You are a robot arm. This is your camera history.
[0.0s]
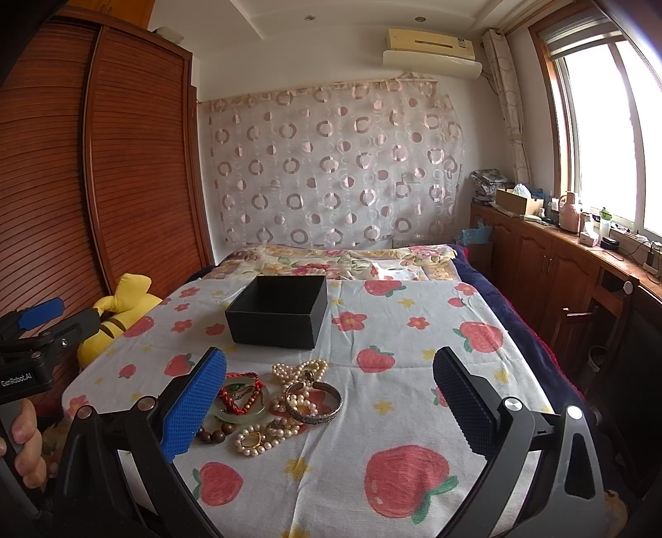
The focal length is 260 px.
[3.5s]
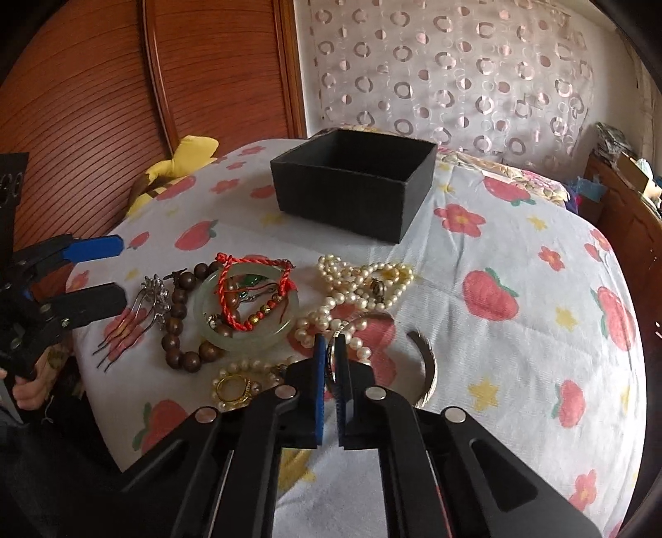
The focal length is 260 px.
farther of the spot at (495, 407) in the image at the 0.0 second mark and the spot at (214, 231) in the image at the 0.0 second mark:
spot at (214, 231) in the image at the 0.0 second mark
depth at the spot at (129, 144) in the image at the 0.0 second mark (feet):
2.4
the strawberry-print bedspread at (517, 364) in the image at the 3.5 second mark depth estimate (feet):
0.4
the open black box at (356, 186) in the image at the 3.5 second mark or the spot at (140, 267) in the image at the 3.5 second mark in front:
open black box at (356, 186) in the image at the 3.5 second mark
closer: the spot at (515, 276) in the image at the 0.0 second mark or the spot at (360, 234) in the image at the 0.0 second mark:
spot at (515, 276) in the image at the 0.0 second mark
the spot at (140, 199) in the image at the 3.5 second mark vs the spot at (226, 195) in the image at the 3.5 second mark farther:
spot at (140, 199) in the image at the 3.5 second mark
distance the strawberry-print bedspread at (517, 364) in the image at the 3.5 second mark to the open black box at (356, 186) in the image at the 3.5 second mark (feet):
0.6
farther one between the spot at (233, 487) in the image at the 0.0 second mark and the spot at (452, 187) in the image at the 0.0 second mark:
spot at (452, 187) in the image at the 0.0 second mark
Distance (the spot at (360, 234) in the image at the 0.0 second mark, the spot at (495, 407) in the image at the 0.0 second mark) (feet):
7.4
